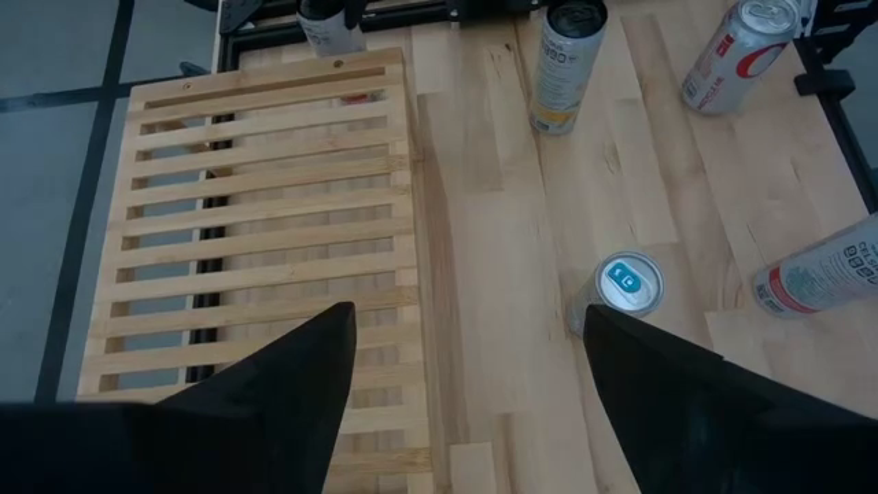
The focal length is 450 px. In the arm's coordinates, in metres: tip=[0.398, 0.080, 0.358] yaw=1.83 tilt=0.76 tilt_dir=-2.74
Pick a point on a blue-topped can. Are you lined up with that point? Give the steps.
Blue-topped can: at (630, 286)
Spot straight below the gripper: (504, 413)
Error right in the image ≈ 0.103 m
Error up in the image ≈ 0.083 m
Image right, in the arm's axes = (cos(yaw), sin(yaw)) = (cos(1.83), sin(1.83)) = (-0.256, 0.967)
Image up, in the arm's axes = (-sin(yaw), cos(yaw)) = (-0.967, -0.256)
Move = error right · image right + error up · image up = 0.103 · (-0.256, 0.967) + 0.083 · (-0.967, -0.256) = (-0.107, 0.078) m
Goal = tip + move = (0.398, 0.080) + (-0.107, 0.078) = (0.291, 0.158) m
Distance to move = √((-0.107)² + 0.078²) = 0.132 m
Lined up (within 0.02 m)? 0.132 ≥ 0.02, so no
